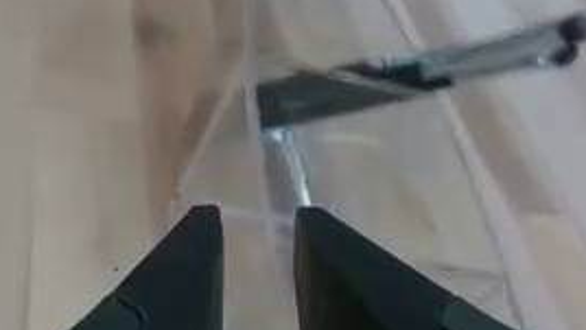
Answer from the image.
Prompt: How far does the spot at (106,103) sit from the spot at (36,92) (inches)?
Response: 1.1

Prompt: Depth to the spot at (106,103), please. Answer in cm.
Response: 28.3

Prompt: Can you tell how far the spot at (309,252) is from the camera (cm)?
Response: 9.5

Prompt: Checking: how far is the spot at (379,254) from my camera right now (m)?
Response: 0.091

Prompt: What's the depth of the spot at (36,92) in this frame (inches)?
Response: 10.7

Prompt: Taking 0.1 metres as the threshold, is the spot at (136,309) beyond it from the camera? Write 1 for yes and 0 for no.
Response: 0

